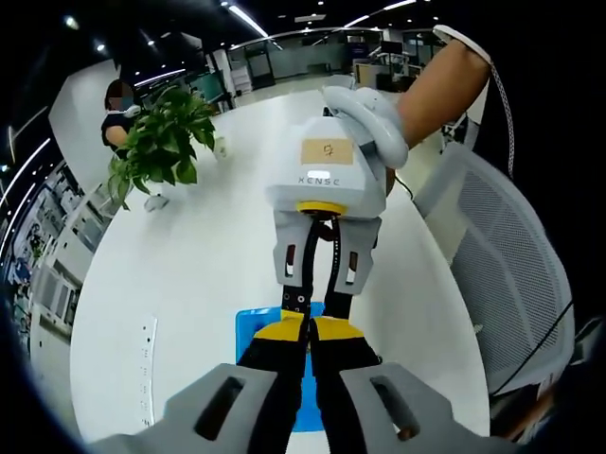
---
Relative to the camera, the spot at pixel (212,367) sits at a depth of 233 millimetres.
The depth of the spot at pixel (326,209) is 97 millimetres.
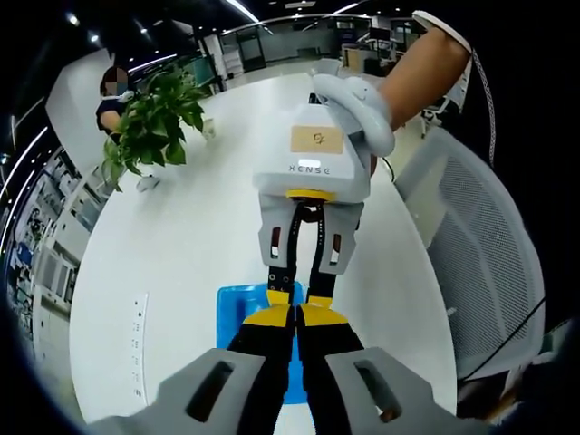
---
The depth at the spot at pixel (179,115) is 399 millimetres.
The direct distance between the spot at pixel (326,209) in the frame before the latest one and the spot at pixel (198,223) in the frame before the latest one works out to 462 millimetres.
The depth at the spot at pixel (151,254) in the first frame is 419 millimetres.
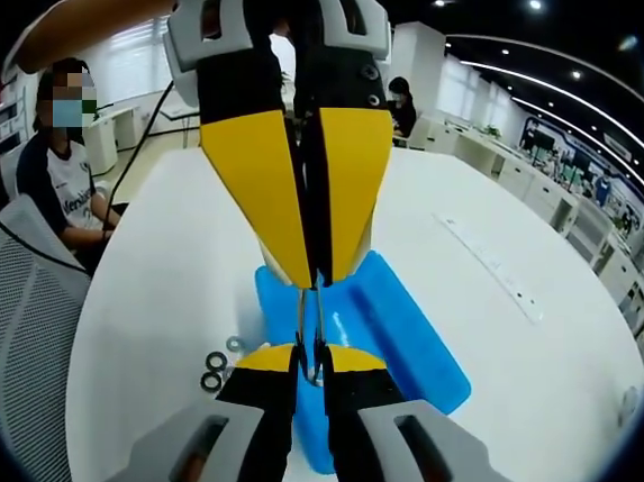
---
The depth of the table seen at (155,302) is 199 millimetres.
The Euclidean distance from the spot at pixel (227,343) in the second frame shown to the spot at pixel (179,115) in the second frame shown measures 536 millimetres.
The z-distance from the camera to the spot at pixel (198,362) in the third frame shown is 164 millimetres.
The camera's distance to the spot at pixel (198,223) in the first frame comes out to 460 millimetres.
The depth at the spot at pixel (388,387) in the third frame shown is 68 millimetres.
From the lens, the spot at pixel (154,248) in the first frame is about 433 millimetres away.
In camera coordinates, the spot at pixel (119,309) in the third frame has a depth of 178 millimetres.
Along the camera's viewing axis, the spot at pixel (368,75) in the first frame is 3551 millimetres out.
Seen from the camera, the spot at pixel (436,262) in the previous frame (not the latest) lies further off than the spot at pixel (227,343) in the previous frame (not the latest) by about 96 millimetres.
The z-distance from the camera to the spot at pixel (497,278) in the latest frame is 302 millimetres.
